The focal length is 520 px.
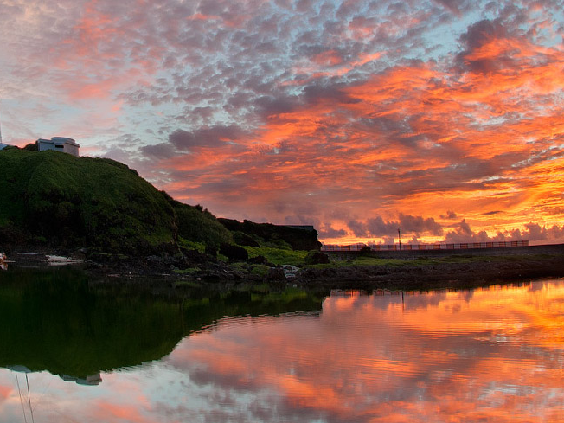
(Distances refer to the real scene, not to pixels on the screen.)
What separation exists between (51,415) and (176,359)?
469cm

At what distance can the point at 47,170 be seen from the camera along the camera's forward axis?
5148 centimetres

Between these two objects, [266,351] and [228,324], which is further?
[228,324]

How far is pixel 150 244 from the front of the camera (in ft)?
161

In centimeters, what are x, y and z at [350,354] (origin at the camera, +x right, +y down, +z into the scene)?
(164, 354, 1329)

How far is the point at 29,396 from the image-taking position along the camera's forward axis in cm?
832

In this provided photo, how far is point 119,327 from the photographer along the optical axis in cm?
1609

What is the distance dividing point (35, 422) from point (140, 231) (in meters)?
44.3

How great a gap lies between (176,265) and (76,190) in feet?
52.6

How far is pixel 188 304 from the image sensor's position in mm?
22952

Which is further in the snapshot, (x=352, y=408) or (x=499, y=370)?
(x=499, y=370)

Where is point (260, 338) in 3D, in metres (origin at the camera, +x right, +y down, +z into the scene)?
(-0.67, 3.69, 15.22)

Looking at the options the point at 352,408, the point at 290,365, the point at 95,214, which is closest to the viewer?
the point at 352,408

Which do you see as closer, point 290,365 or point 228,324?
point 290,365

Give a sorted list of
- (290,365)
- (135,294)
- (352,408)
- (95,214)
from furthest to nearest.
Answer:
(95,214)
(135,294)
(290,365)
(352,408)

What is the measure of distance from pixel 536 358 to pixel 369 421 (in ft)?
23.1

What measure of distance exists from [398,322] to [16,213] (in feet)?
135

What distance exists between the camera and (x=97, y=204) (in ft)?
164

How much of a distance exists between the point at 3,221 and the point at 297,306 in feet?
113

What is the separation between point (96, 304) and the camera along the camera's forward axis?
2065 centimetres

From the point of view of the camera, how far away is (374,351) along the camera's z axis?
13.7m

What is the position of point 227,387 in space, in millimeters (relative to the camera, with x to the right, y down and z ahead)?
(-1053, 3274, 9716)

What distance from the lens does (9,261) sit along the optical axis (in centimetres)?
3851
